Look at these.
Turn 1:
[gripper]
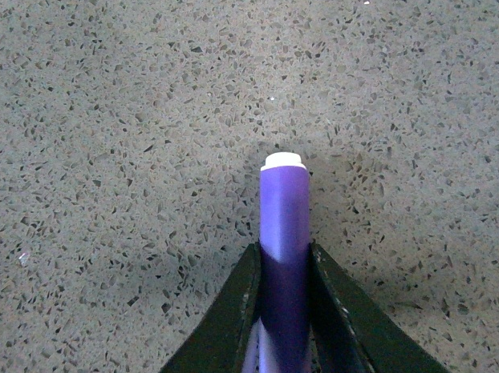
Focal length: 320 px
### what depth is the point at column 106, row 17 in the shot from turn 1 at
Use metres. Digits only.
0.130

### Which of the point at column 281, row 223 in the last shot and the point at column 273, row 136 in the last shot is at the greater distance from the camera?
point at column 273, row 136 in the last shot

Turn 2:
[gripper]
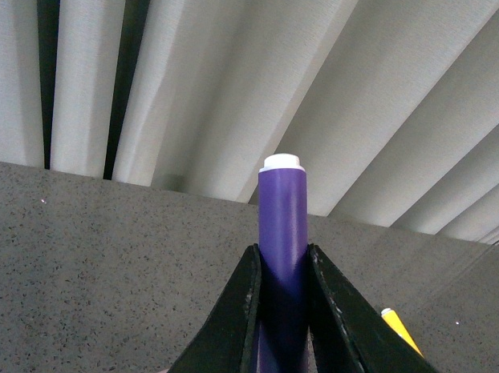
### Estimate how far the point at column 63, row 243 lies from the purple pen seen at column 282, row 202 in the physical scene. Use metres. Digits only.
0.261

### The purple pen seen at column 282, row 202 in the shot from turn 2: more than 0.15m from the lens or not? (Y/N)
N.

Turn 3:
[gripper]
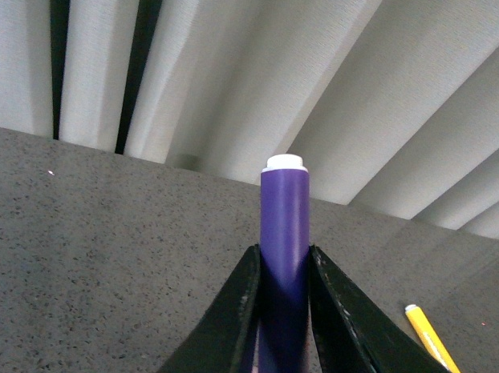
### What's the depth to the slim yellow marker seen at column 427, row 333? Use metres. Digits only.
0.322

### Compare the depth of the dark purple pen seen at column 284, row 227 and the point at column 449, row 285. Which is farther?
point at column 449, row 285

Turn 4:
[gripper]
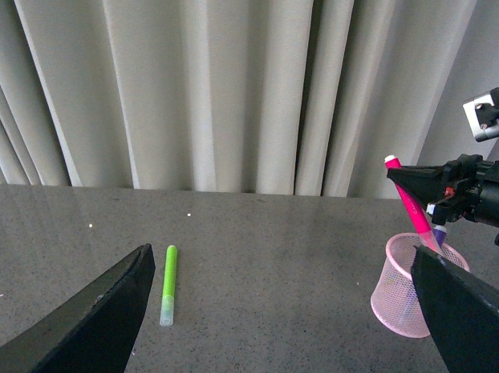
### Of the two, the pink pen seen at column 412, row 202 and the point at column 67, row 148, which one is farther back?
point at column 67, row 148

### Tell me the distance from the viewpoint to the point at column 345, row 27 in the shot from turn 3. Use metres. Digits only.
0.273

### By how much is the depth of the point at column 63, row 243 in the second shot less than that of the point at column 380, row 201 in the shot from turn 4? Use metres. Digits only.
0.390

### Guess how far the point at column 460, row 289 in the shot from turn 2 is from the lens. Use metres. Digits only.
0.493

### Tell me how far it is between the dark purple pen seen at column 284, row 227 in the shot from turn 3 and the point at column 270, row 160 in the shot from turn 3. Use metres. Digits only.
0.022

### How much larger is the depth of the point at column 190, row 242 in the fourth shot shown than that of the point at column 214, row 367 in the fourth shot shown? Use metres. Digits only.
0.180

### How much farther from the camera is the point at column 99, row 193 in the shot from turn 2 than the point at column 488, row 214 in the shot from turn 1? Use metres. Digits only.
0.234

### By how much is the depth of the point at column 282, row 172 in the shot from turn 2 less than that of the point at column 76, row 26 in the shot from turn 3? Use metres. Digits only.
0.158

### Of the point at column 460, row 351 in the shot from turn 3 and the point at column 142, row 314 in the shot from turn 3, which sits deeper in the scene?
point at column 460, row 351 in the shot from turn 3

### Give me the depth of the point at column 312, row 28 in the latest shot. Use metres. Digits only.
0.519

